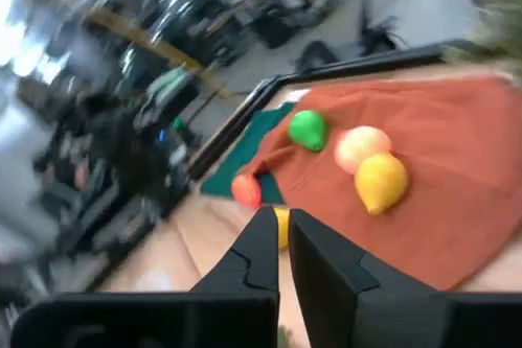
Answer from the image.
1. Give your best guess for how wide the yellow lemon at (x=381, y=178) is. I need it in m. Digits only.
0.04
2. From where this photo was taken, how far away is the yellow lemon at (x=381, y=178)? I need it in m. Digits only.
0.29
